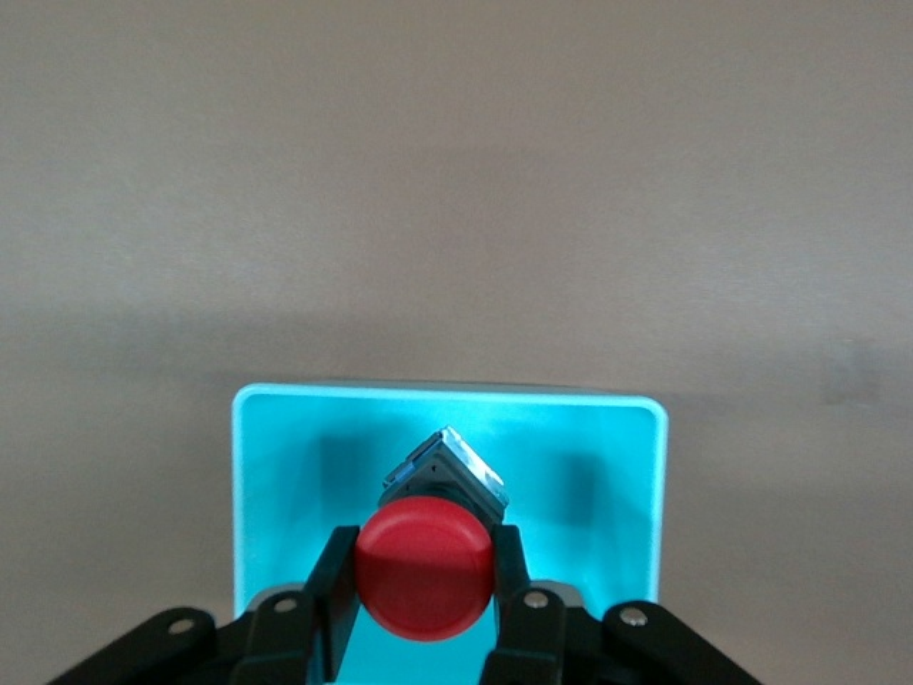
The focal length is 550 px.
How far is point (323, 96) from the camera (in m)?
0.24
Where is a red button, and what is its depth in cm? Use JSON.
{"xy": [422, 550], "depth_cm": 14.2}
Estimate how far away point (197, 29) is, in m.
0.24
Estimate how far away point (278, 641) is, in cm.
10.2
